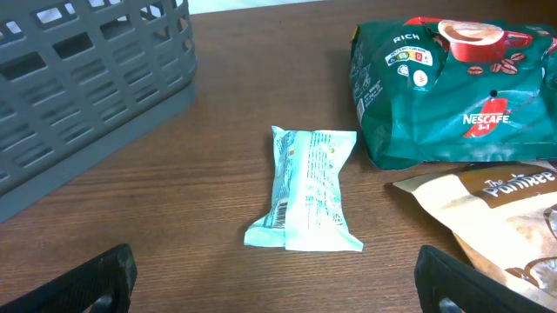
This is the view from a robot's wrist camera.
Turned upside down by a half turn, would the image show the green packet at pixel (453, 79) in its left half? Yes
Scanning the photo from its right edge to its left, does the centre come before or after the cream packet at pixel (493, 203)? After
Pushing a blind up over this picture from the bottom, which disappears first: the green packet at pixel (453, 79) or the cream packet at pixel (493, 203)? The cream packet
